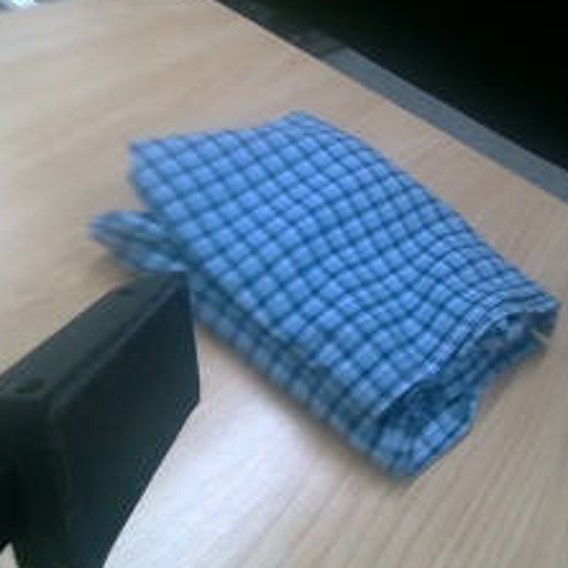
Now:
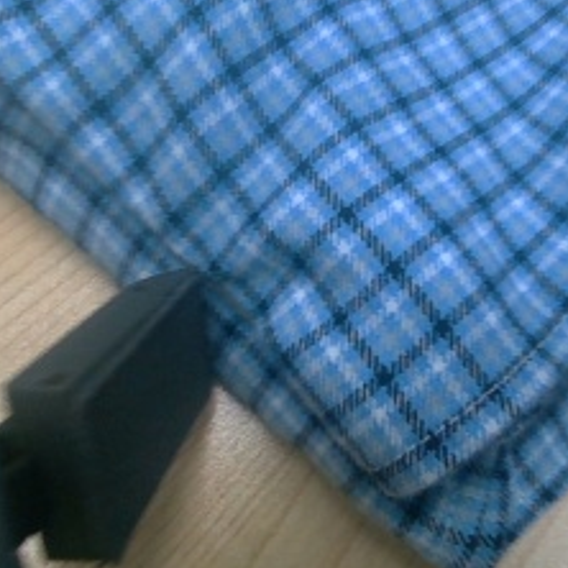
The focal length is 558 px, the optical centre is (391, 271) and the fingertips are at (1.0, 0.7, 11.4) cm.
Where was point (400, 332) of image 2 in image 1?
[370, 357]
